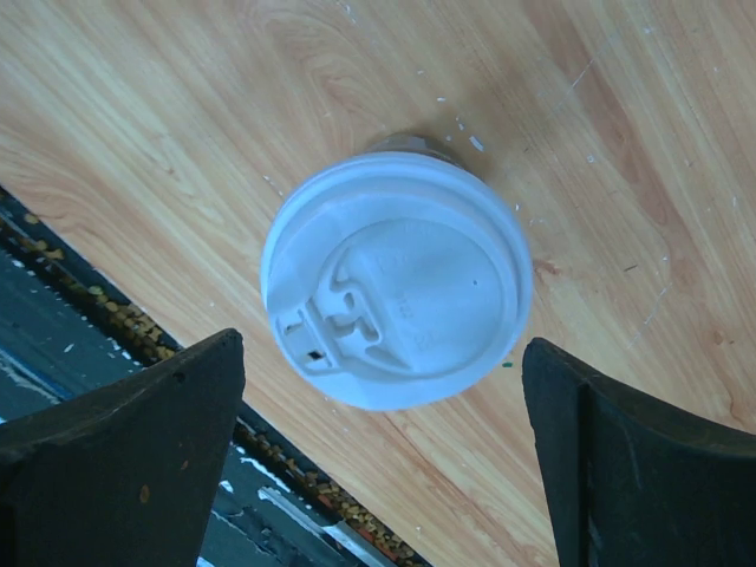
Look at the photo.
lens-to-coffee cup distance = 0.161 meters
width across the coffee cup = 0.086 meters
